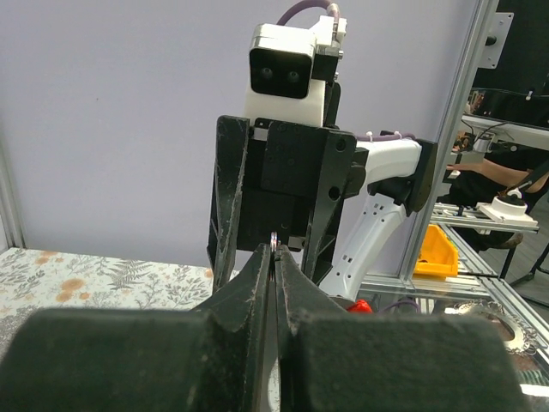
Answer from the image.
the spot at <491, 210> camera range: 1.341 metres
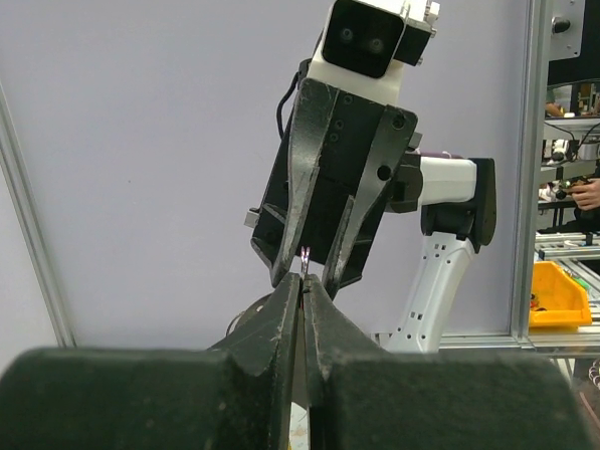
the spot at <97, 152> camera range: 0.812 metres
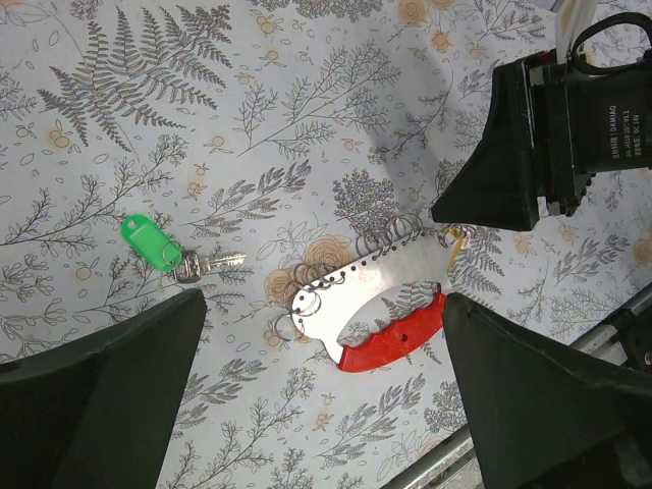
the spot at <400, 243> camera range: 0.340 metres
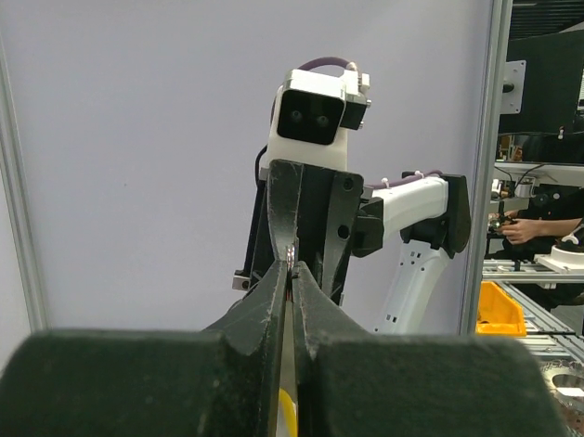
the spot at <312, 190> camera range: 0.242 metres
